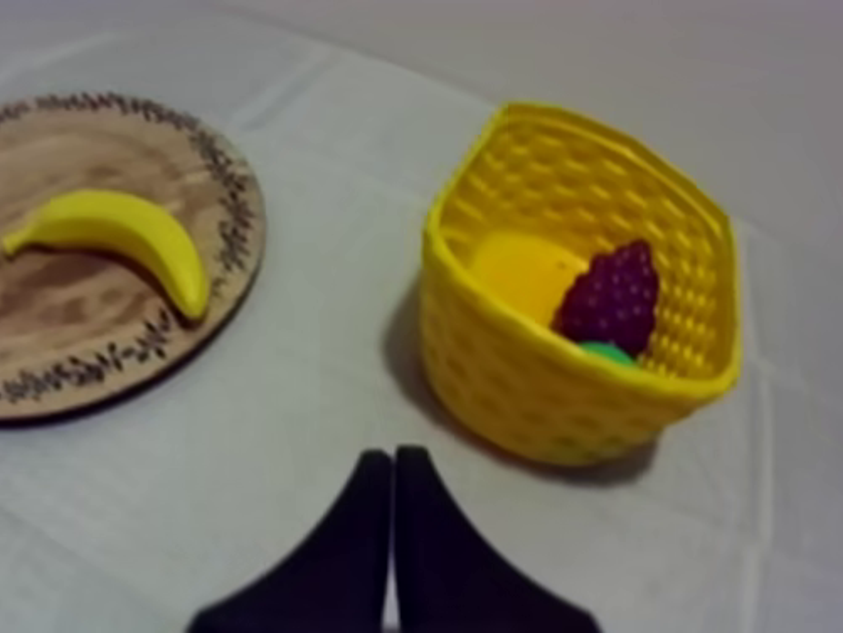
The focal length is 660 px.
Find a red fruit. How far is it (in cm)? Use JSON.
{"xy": [606, 313], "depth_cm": 39.0}
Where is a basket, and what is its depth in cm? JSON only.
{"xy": [559, 180], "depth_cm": 44.7}
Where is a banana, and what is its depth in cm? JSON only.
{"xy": [91, 218], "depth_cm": 34.6}
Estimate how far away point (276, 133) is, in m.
0.495
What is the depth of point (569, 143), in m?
0.425
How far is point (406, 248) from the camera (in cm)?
44.5
